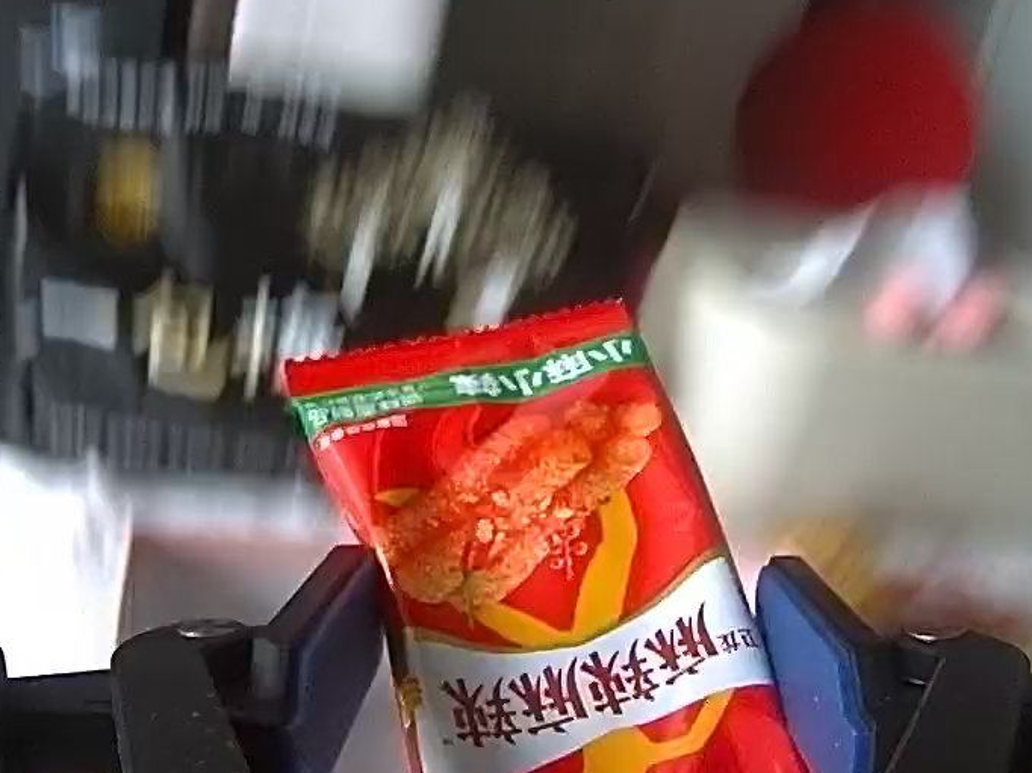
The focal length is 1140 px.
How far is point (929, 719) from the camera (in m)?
0.08
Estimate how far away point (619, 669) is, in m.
0.14
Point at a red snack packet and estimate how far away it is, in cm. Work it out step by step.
Pixel: (560, 595)
Edges: (395, 675), (736, 570)
Span in pixels = √((736 - 395)² + (675 - 570)²) = 357 px
True span ≈ 4.6 cm
Depth = focal length × true span / span in pixels = 1140 × 4.6 / 357 = 14.7 cm
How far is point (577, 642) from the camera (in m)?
0.14
